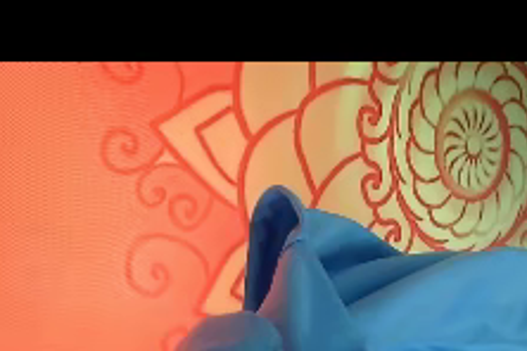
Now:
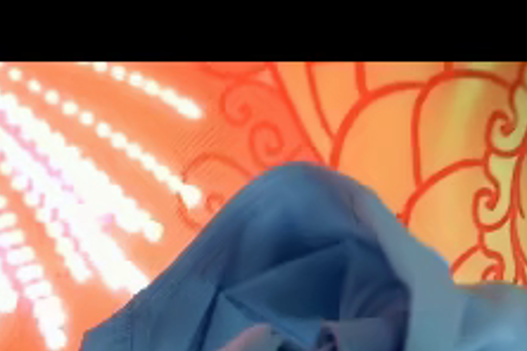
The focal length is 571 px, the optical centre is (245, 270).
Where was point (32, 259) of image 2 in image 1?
out of view
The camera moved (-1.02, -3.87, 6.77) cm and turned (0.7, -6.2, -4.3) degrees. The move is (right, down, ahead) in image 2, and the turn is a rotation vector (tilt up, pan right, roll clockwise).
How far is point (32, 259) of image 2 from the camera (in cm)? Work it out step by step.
Match in image 1: out of view, so can't triangulate
Depth by eye: about 24.5 cm
